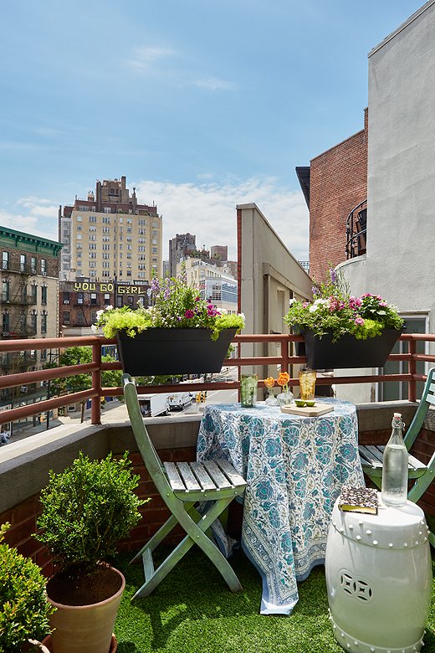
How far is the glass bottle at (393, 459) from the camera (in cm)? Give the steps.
Edges: (398, 413), (393, 505)
True span ≈ 35.3 cm
Apparent span = √((398 − 393)² + (505 − 413)²) = 92 px
Focal length ≈ 450 px
Distance = focal length × true span / apparent span = 450 × 35.3 / 92 = 172.7 cm
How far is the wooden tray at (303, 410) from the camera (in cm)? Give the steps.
Edges: (280, 409), (334, 409)
True span ≈ 27.1 cm
Apparent span = 334 − 280 = 54 px
Distance = focal length × true span / apparent span = 450 × 27.1 / 54 = 225.8 cm
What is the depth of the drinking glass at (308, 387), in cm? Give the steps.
Edges: (307, 369), (307, 401)
True span ≈ 17.7 cm
Apparent span = 401 − 369 = 32 px
Distance = focal length × true span / apparent span = 450 × 17.7 / 32 = 248.9 cm
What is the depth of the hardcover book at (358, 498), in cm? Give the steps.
Edges: (338, 498), (378, 502)
True span ≈ 15.5 cm
Apparent span = √((378 − 338)² + (502 − 498)²) = 40 px
Distance = focal length × true span / apparent span = 450 × 15.5 / 40 = 174.4 cm
